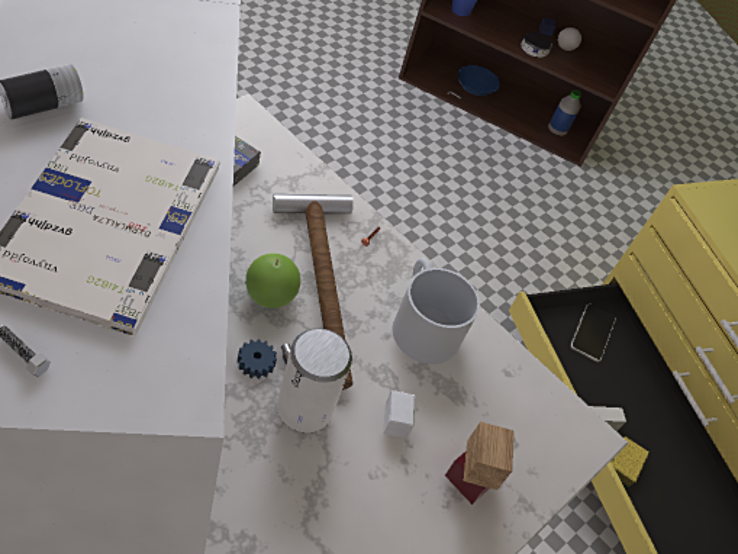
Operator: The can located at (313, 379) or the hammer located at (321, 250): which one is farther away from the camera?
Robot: hammer
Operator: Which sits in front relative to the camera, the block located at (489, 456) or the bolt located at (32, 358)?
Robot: bolt
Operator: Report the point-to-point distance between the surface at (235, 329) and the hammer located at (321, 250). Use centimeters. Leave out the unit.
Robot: 16.1
